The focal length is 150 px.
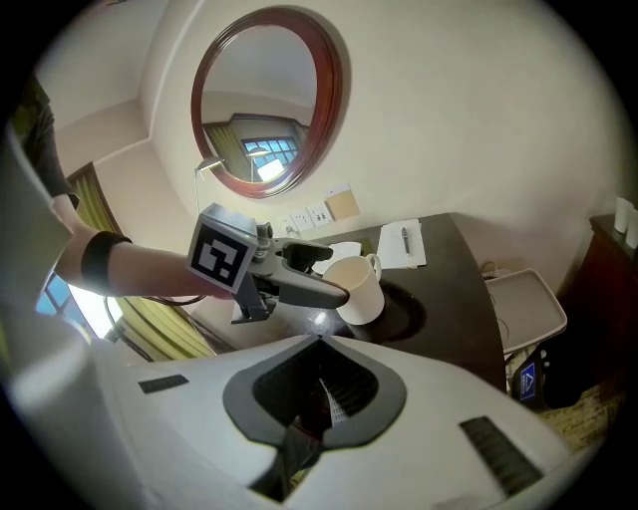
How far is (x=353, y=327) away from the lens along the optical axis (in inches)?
9.75

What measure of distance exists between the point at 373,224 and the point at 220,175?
0.784 metres

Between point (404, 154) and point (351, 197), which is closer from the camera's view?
point (404, 154)

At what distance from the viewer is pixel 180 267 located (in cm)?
14.6

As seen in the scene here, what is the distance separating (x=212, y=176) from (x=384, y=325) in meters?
1.057

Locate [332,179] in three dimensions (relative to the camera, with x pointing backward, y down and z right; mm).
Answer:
(-478, -268, 39)

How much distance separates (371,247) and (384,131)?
1.090 feet

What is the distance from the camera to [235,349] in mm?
319

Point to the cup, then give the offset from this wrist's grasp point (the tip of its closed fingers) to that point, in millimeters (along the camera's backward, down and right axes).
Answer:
(362, 291), offset (-93, -7, 64)

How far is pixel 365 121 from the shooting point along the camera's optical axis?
323 mm

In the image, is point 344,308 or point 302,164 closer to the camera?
point 344,308

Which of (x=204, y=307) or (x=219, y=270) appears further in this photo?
(x=204, y=307)

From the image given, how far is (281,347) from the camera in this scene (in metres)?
0.090

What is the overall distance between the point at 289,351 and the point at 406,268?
29.4 cm

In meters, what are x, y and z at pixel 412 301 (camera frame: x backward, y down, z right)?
(-0.231, 0.075, 0.158)

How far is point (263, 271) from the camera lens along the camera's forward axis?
0.499 ft

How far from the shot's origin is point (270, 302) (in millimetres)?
201

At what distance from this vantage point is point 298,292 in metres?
0.160
